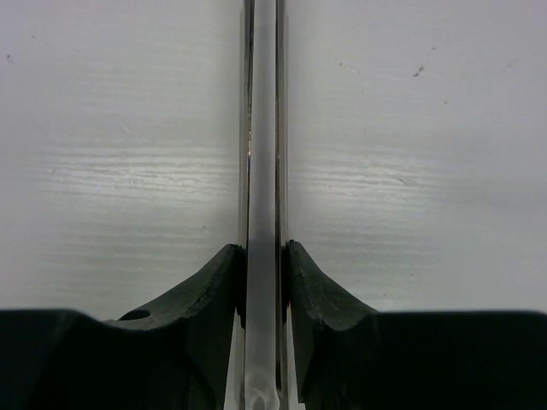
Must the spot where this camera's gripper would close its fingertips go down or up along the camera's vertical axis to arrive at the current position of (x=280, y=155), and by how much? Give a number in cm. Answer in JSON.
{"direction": "up", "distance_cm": 4.2}

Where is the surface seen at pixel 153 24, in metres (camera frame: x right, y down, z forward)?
(-0.053, -0.080, 0.146)

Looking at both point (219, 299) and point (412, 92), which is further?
point (412, 92)

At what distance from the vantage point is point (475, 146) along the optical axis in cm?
15.5

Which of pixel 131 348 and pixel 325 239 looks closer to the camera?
pixel 131 348

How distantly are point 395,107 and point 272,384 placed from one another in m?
0.14

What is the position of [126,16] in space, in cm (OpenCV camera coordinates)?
(-6.4, -8.3, 14.5)

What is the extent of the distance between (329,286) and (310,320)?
2.7 cm

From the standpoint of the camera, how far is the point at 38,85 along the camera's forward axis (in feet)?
0.48

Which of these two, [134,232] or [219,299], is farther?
[134,232]

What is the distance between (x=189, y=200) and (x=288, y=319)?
0.07m

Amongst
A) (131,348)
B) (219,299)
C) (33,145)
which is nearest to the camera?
(131,348)

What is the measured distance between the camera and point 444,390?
0.03m

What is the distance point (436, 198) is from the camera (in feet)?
0.51

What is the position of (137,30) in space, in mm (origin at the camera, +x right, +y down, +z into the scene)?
(-60, -77, 145)

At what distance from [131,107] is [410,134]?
0.13 m

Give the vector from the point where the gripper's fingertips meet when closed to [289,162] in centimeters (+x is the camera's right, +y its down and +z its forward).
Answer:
(1.2, -3.9, 0.3)

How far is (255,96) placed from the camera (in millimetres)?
146

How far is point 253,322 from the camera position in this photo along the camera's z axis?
0.15m

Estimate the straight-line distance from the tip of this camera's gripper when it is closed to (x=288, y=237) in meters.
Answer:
0.01

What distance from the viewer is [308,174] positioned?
15.3cm

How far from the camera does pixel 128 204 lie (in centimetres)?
15.1

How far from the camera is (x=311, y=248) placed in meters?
0.16

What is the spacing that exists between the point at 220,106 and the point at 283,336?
10.6 cm

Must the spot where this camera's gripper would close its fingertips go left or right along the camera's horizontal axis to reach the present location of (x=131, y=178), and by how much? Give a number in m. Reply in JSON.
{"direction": "left", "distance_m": 0.059}

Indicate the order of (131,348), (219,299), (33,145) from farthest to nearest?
1. (33,145)
2. (219,299)
3. (131,348)
